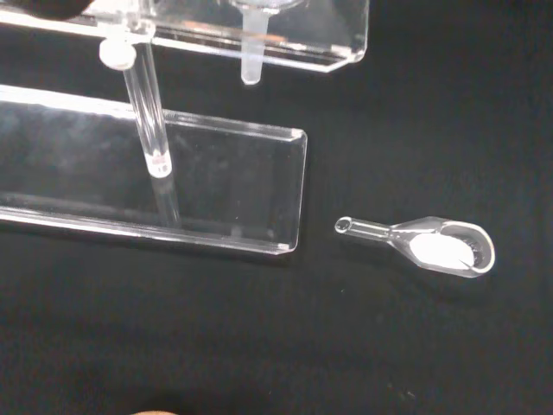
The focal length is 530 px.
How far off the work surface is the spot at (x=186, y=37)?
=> 18.0 centimetres
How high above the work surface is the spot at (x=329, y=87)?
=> 0.0 centimetres
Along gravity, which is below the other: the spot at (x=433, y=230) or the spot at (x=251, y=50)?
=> the spot at (x=433, y=230)
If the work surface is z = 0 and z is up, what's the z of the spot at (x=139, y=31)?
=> 17.9 centimetres
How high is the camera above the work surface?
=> 33.3 centimetres
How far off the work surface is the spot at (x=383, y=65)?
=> 0.0 centimetres
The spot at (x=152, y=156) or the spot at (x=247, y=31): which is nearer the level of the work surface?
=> the spot at (x=152, y=156)
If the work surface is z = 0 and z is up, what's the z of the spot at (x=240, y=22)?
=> 18.4 centimetres
